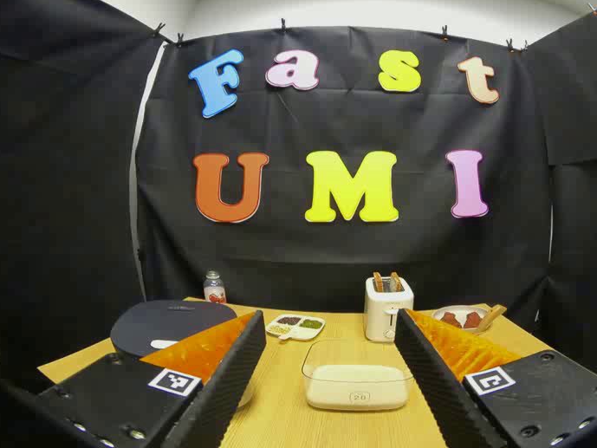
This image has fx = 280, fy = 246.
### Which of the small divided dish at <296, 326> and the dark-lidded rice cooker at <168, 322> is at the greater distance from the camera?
small divided dish

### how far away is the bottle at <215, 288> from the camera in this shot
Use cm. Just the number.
77.3

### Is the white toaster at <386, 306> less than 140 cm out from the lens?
Yes

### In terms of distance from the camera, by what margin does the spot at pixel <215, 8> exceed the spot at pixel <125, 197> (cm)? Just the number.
16.1

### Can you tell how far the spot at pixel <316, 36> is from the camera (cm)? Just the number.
92.5

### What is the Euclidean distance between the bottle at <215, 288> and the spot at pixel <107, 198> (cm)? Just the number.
61.4

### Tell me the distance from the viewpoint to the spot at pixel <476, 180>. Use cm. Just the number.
85.4

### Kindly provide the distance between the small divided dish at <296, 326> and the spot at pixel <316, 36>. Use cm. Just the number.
125.2

